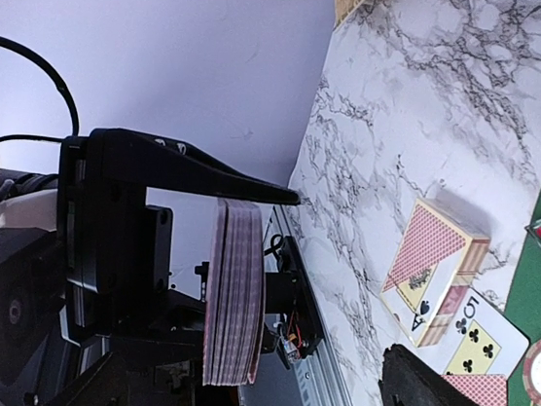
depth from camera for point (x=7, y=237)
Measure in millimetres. 81mm or so.
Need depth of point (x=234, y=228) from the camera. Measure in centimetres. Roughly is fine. Approximately 10cm.
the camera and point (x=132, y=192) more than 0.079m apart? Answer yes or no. yes
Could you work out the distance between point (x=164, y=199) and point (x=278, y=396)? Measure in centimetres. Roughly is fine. The distance is about 42cm.
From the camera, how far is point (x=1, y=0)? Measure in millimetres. Looks like 336mm.
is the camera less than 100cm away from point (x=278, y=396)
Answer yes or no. yes
